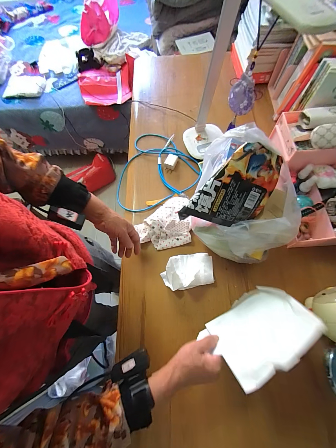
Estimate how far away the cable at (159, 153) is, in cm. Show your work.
Edge pixels: (120, 174), (201, 174)
Actual size ~ 29.0 cm
Apparent size = 201 - 120 = 81 px
Focal length ~ 200 px
Distance = focal length * actual size / apparent size = 200 * 29.0 / 81 = 71.6 cm
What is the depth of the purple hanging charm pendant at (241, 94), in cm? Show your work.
Edge pixels: (244, 72), (244, 115)
Actual size ~ 9.5 cm
Apparent size = 115 - 72 = 43 px
Distance = focal length * actual size / apparent size = 200 * 9.5 / 43 = 44.2 cm
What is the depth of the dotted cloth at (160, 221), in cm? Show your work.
Edge pixels: (134, 226), (191, 226)
Actual size ~ 17.5 cm
Apparent size = 191 - 134 = 57 px
Distance = focal length * actual size / apparent size = 200 * 17.5 / 57 = 61.4 cm
